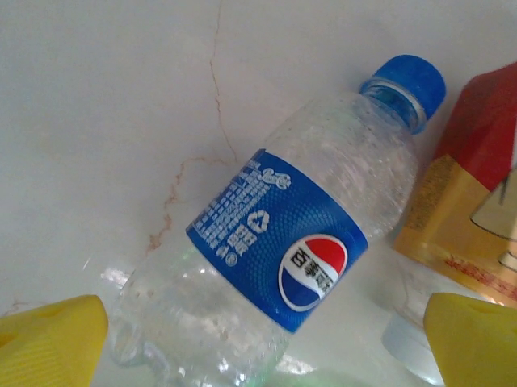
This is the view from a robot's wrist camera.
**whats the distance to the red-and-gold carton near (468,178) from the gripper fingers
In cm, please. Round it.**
9 centimeters

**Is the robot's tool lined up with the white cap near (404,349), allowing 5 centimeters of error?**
nope

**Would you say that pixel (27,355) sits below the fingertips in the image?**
yep

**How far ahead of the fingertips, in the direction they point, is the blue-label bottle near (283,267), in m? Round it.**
0.01 meters

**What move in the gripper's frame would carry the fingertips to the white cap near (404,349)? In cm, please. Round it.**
6 centimeters to the right, 4 centimeters down, 2 centimeters forward

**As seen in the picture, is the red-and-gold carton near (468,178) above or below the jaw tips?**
above

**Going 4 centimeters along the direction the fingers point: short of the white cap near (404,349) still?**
nope

